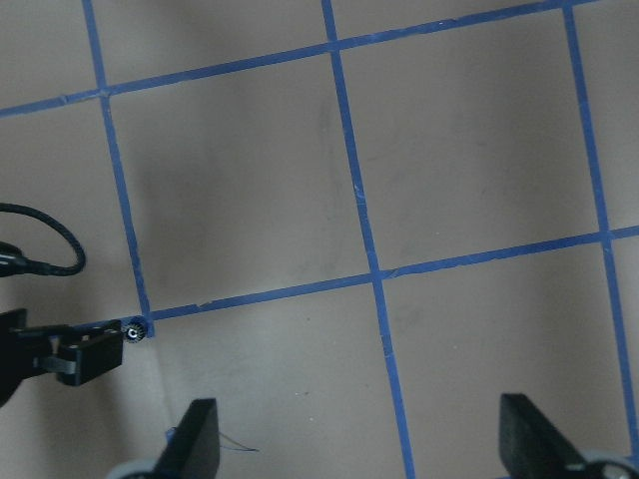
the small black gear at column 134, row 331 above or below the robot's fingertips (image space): Above.
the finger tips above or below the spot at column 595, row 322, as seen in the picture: Below.
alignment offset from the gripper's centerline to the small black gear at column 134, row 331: 210 mm to the left, 75 mm down.
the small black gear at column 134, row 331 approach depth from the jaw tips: 321 mm.
